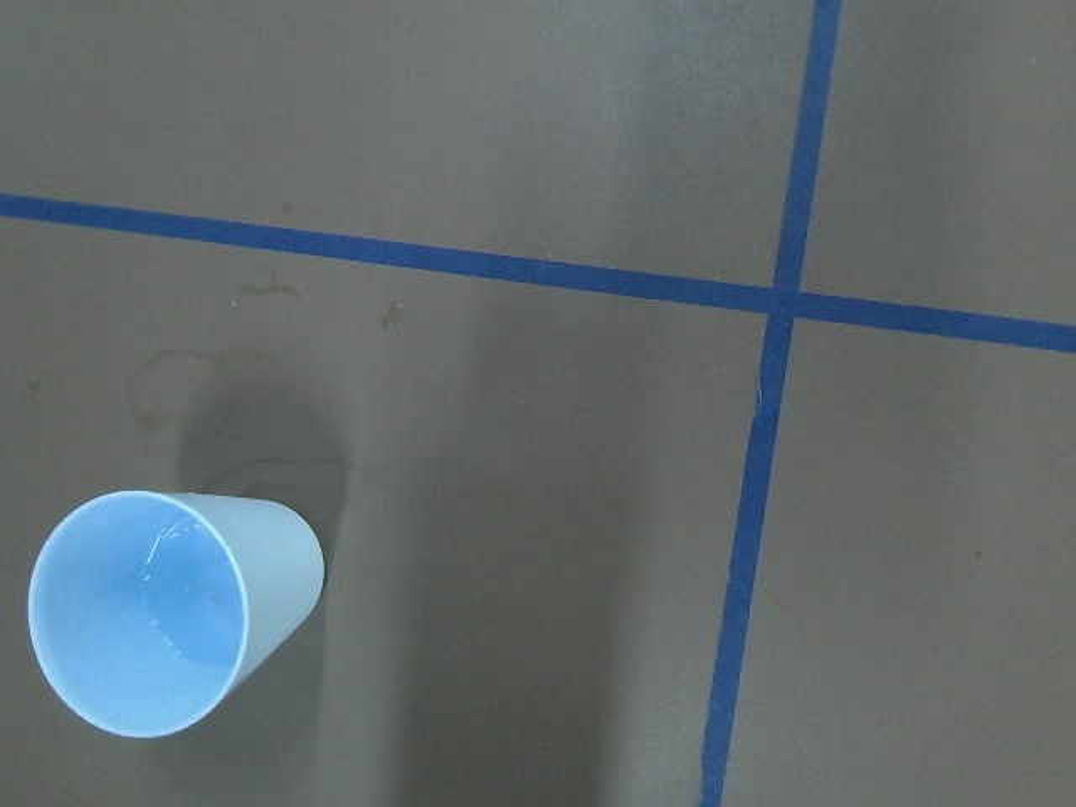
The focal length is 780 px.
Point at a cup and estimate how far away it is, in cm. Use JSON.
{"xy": [165, 592], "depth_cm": 30.5}
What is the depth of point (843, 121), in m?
0.296
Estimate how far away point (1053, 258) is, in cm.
28.5
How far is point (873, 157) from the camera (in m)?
0.294
